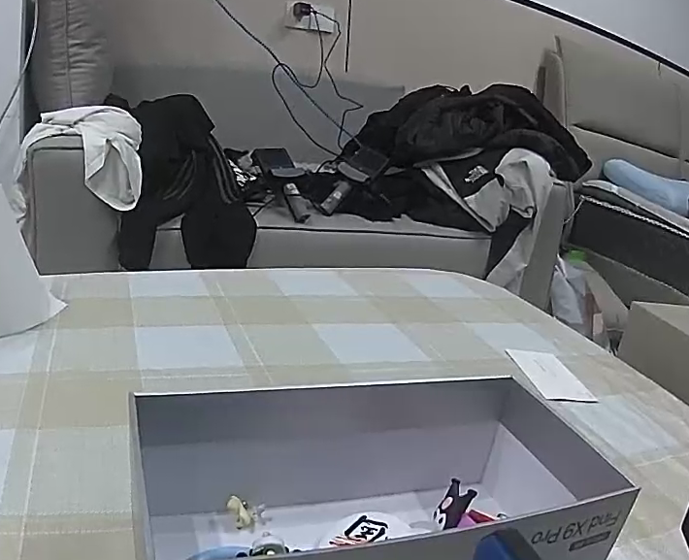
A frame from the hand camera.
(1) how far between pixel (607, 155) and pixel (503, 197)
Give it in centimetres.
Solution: About 110.1 centimetres apart.
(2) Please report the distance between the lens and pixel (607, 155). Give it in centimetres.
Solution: Looks like 227.5 centimetres.
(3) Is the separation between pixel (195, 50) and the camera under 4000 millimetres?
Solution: Yes.
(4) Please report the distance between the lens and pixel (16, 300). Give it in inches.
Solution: Estimated at 15.8 inches.
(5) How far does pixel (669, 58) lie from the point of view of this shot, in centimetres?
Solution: The camera is 253.5 centimetres from pixel (669, 58).
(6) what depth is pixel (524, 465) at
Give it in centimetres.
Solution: 26.8 centimetres.
